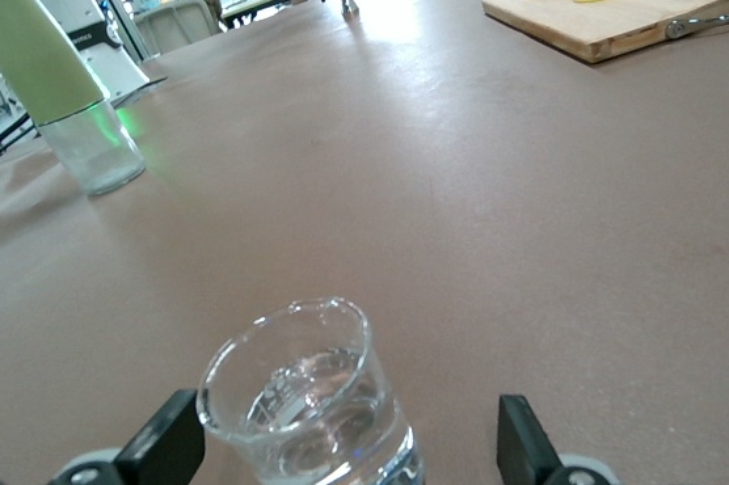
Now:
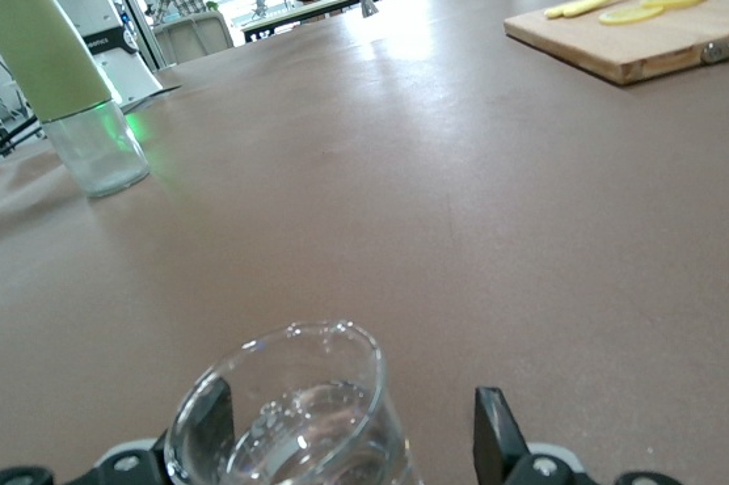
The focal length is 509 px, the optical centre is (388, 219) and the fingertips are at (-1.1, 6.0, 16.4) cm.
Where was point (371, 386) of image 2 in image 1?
[361, 350]
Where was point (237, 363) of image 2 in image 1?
[250, 337]
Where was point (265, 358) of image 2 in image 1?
[272, 332]
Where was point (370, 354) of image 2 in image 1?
[358, 323]
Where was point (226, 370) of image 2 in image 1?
[241, 342]
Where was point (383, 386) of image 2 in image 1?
[370, 347]
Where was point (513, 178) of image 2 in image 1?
[490, 159]
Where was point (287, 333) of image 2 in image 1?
[289, 310]
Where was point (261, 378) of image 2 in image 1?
[270, 349]
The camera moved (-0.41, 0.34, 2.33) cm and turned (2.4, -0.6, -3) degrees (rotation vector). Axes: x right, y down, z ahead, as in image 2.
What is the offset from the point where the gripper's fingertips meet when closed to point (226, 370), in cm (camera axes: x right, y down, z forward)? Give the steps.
In image 1: (241, 342)
Lens distortion: small, but there's too little parallax to triangulate reliably
Depth by eye ~ 15.4 cm
Right of the camera = (x - centre x) * depth / focal length = (226 - 388) * 15.4 / 509 = -4.9 cm
Down from the camera = (y - centre y) * depth / focal length = (370 - 219) * 15.4 / 509 = 4.6 cm
Offset = (right, down, depth) - fingertips = (-4.9, 4.6, 15.4) - (-1.1, 6.0, 16.4) = (-3.8, -1.4, -1.0) cm
Between the fingers? maybe
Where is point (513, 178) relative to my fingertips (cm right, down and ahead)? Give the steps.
In image 1: (490, 159)
Lens distortion: small
Without the rotation = (490, 159) rotated by (-2.4, 0.6, 3) degrees = (498, 186)
Parallax in x = 498 - 513 = -15 px
Pixels from centre = 498 - 388 = 110 px
Depth = (focal length * move right - pixels from centre * move ahead) / parallax = (509 * (-0.41) - 110 * 2.33) / (-15) = (-208.69 - 256.3) / (-15) = -464.99 / (-15) = 31.0 cm
Right of the camera = (x - centre x) * depth / focal length = (513 - 388) * 31.0 / 509 = 7.6 cm
Down from the camera = (y - centre y) * depth / focal length = (178 - 219) * 31.0 / 509 = -2.5 cm
Offset = (right, down, depth) - fingertips = (7.6, -2.5, 31.0) - (-1.1, 6.0, 16.4) = (8.7, -8.5, 14.6) cm
Between the fingers? no
